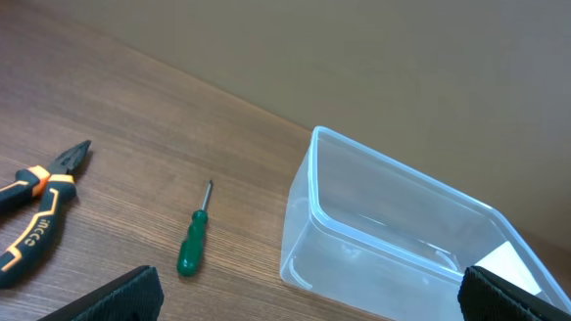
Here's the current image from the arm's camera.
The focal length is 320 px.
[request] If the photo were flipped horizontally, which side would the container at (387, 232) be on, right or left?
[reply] left
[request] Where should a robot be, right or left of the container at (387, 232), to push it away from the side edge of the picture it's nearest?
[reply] right
